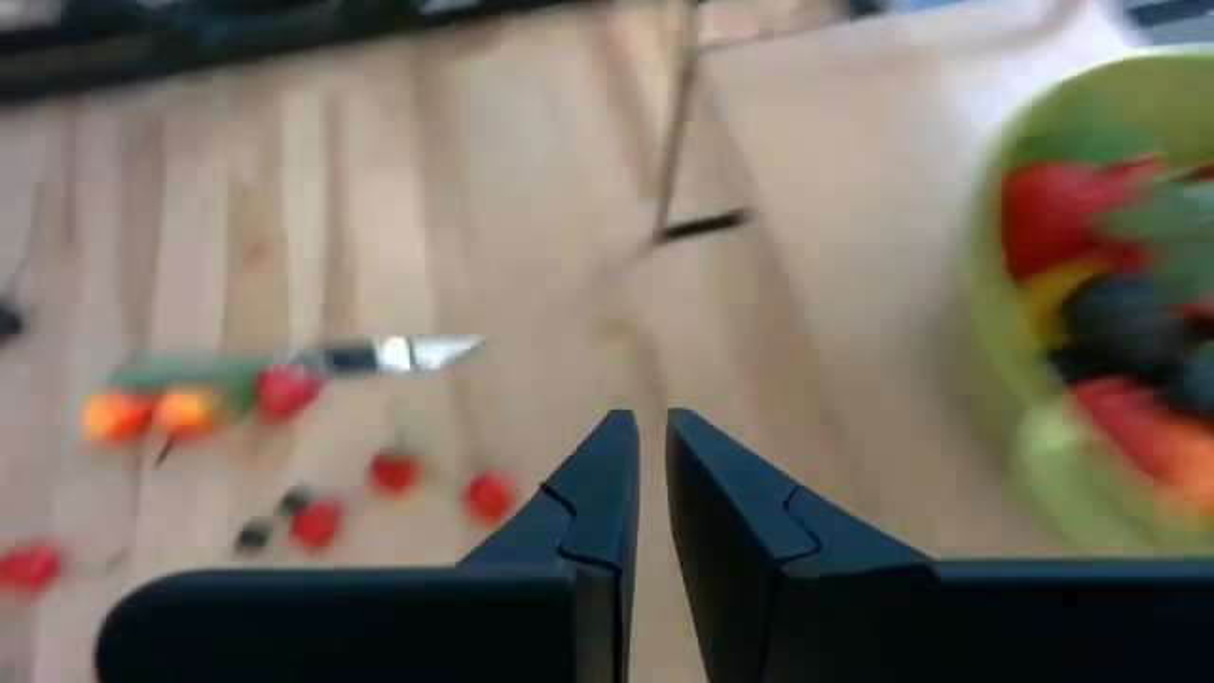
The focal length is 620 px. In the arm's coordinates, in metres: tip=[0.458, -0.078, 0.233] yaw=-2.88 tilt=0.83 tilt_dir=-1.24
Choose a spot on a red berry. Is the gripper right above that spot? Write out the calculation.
Red berry: pixel (31, 562)
Spot straight below the gripper: (655, 580)
Offset right in the image ≈ -0.317 m
Offset up in the image ≈ 0.005 m
Image right, in the arm's axes = (cos(yaw), sin(yaw)) = (cos(-2.88), sin(-2.88)) = (-0.966, -0.259)
Image up, in the arm's axes = (-sin(yaw), cos(yaw)) = (0.259, -0.966)
Move = offset right × image right + offset up × image up = -0.317 × (-0.966, -0.259) + 0.005 × (0.259, -0.966) = (0.308, 0.077) m
Target = tip + move = (0.458, -0.078) + (0.308, 0.077) = (0.766, -0.001) m
Distance to move = √(0.308² + 0.077²) = 0.317 m
Lined up (within 0.02 m)? 0.317 ≥ 0.02, so no
